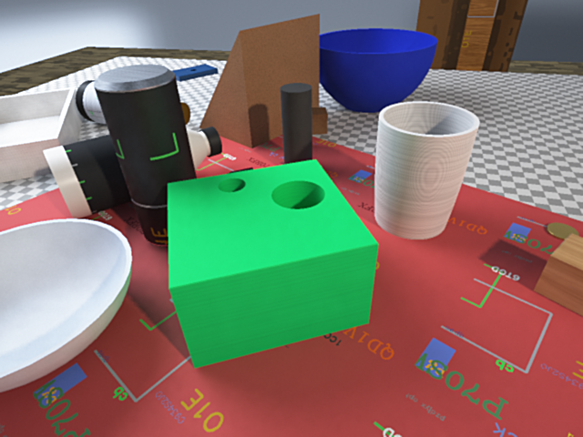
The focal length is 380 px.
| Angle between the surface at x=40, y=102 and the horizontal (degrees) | 90° |
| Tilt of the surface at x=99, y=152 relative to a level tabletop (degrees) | 32° |
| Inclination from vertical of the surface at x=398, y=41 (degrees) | 5° |
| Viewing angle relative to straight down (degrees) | 54° |
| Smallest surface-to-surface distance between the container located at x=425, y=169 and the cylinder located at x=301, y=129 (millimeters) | 88mm |
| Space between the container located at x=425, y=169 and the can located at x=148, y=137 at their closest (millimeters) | 144mm |
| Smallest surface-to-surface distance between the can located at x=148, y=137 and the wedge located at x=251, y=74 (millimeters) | 144mm |
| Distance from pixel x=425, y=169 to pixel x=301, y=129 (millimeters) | 148mm |
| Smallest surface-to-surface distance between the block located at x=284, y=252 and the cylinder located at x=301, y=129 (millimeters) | 96mm |
